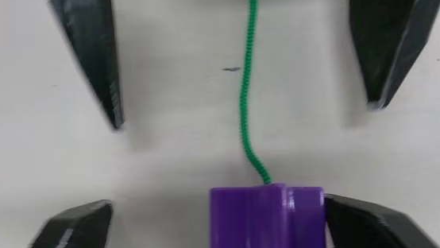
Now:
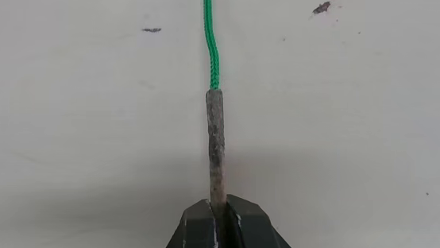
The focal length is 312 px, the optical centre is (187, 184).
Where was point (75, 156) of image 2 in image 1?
[160, 181]
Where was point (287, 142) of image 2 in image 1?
[362, 162]
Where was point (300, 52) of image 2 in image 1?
hidden
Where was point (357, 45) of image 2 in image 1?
[428, 63]
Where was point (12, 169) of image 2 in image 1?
[105, 194]
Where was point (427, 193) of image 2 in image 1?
out of view
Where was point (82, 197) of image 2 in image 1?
[168, 218]
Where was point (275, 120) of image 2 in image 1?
[349, 141]
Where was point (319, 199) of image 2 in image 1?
hidden
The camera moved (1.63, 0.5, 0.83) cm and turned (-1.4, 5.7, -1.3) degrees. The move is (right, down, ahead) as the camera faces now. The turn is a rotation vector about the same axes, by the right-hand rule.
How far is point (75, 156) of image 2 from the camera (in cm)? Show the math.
In image 1: (160, 181)
Lens distortion: small
Without the rotation = (160, 181) rotated by (1.4, -5.7, 1.3) degrees = (128, 172)
Parallax in x = 128 − 75 = 53 px
Pixels from centre = 128 − 187 = -59 px
Depth = (focal length × move right − pixels from centre × move ahead) ÷ parallax = (312 × 1.63 − (-59) × 0.83) ÷ 53 = (508.56 − (-48.97)) ÷ 53 = 557.53 ÷ 53 = 10.5 cm
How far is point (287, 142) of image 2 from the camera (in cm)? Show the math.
In image 1: (362, 162)
Lens distortion: small
Without the rotation = (362, 162) rotated by (1.4, -5.7, 1.3) degrees = (324, 159)
Parallax in x = 324 − 287 = 37 px
Pixels from centre = 324 − 187 = 137 px
Depth = (focal length × move right − pixels from centre × move ahead) ÷ parallax = (312 × 1.63 − 137 × 0.83) ÷ 37 = (508.56 − 113.71) ÷ 37 = 394.85 ÷ 37 = 10.7 cm
